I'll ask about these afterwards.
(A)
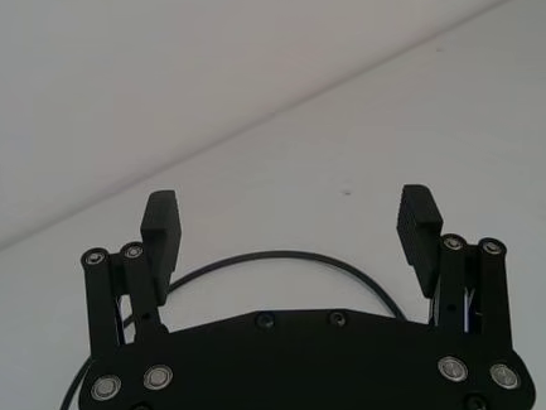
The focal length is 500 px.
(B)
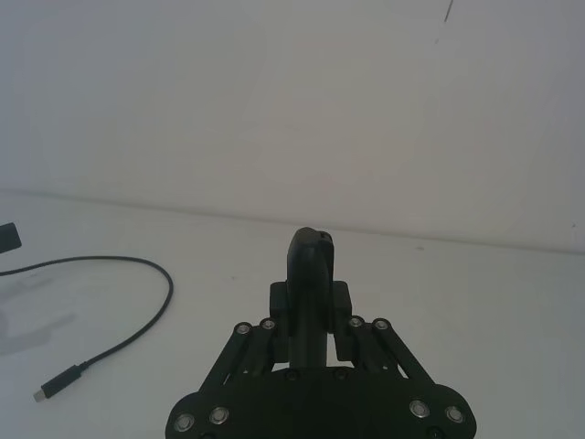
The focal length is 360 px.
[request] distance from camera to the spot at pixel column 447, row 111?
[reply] 47.8 cm
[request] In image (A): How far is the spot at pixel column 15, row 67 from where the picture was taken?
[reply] 40.0 cm
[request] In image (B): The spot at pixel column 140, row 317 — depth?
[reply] 40.5 cm
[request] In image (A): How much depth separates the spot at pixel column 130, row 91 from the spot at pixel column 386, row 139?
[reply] 9.0 cm
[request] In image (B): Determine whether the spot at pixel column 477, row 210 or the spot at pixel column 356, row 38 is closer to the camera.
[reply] the spot at pixel column 356, row 38
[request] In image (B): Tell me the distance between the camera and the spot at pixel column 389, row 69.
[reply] 46.7 cm
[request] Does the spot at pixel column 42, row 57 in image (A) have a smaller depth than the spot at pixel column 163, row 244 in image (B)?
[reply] yes
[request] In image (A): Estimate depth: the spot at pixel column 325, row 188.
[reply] 49.5 cm
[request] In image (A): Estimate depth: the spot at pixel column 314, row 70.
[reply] 58.3 cm
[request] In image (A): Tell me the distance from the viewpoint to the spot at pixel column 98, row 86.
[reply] 44.6 cm
